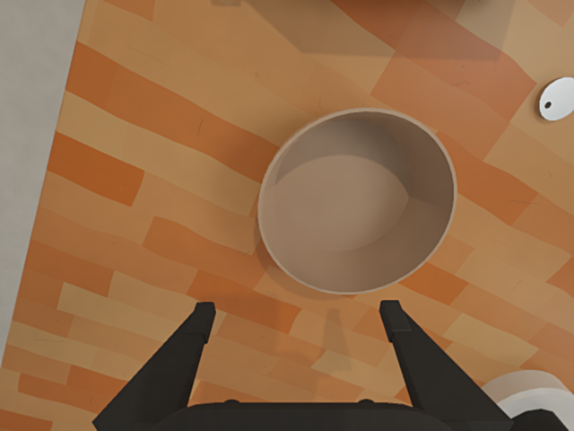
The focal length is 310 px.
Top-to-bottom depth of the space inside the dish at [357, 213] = 3.5 cm
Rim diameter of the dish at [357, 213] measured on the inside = 9.7 cm
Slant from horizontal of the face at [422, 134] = 84 degrees
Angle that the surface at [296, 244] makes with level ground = 71 degrees
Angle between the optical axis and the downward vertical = 23 degrees
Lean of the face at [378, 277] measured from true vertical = 5 degrees
